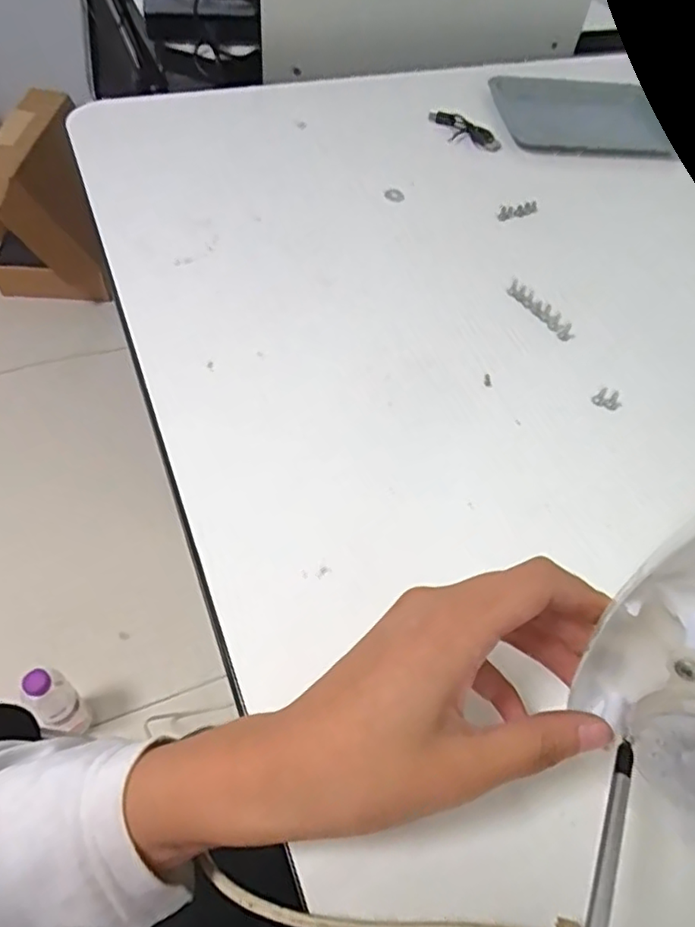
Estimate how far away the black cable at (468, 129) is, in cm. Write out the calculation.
Edge pixels: (429, 113), (499, 150)
True span ≈ 7.1 cm
Apparent span = √((499 − 429)² + (150 − 113)²) = 79 px
Focal length ≈ 600 px
Depth = focal length × true span ÷ apparent span = 600 × 7.1 ÷ 79 = 53.9 cm
